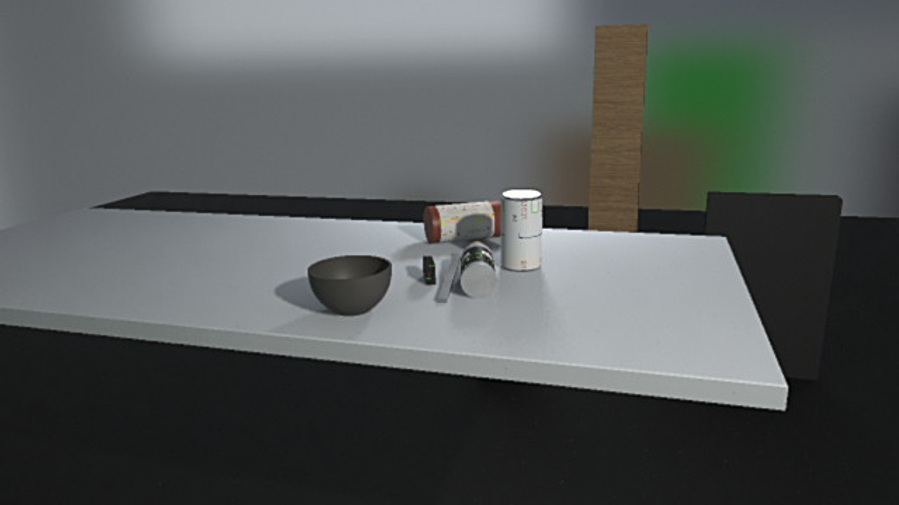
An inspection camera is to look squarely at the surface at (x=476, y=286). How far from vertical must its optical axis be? 90°
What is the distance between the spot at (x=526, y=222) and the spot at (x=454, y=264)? 141 mm
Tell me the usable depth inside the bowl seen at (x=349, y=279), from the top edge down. 58 mm
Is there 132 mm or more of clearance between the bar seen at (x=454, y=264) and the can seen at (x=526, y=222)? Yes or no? no
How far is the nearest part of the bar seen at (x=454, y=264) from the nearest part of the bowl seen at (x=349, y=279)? 72 mm
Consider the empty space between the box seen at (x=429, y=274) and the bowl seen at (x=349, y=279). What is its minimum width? 82 mm
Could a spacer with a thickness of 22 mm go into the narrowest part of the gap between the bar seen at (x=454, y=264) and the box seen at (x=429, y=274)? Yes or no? no
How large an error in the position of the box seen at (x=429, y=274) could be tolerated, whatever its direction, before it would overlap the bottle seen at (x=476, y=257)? 38 mm
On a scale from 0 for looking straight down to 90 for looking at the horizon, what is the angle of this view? 74°
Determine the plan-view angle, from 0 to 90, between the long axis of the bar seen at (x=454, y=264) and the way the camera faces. 7°
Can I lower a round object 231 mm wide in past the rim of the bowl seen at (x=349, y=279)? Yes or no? no
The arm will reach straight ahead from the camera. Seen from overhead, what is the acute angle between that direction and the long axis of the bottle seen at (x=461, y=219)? 73°
